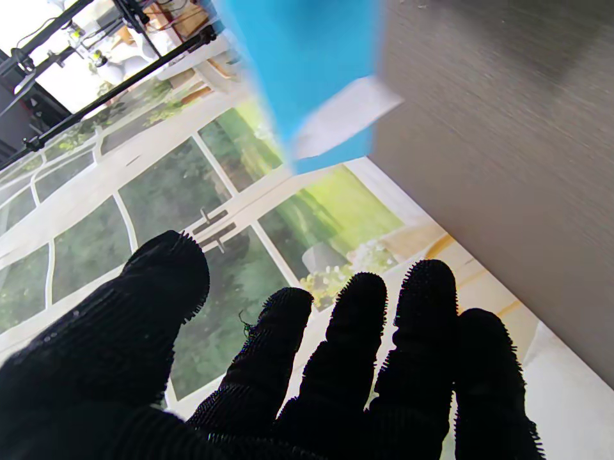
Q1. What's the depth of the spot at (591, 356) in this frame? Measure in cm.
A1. ~34.7 cm

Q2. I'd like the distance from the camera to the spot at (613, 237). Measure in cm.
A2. ~24.1 cm

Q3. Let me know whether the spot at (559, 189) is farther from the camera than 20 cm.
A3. Yes

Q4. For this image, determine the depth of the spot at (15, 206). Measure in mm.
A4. ~716 mm

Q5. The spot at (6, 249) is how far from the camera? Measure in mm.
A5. ~642 mm

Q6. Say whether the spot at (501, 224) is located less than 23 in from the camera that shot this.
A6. Yes

